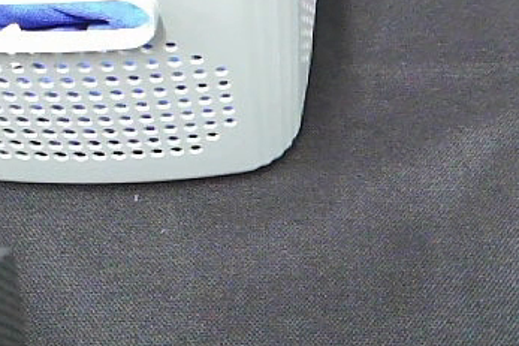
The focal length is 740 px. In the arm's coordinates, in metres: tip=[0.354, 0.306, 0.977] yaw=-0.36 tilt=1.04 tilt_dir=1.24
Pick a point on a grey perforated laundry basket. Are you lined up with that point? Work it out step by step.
Grey perforated laundry basket: pixel (139, 92)
Spot straight below the gripper: below the image
Offset right in the image ≈ -0.086 m
Offset up in the image ≈ 0.176 m
Image right, in the arm's axes = (cos(yaw), sin(yaw)) = (cos(-0.36), sin(-0.36)) = (0.936, -0.352)
Image up, in the arm's axes = (-sin(yaw), cos(yaw)) = (0.352, 0.936)
Move = offset right × image right + offset up × image up = -0.086 × (0.936, -0.352) + 0.176 × (0.352, 0.936) = (-0.019, 0.195) m
New position = tip + move = (0.354, 0.306) + (-0.019, 0.195) = (0.335, 0.501) m
Distance to move = √((-0.019)² + 0.195²) = 0.196 m
Lined up (within 0.02 m)? 0.196 ≥ 0.02, so no
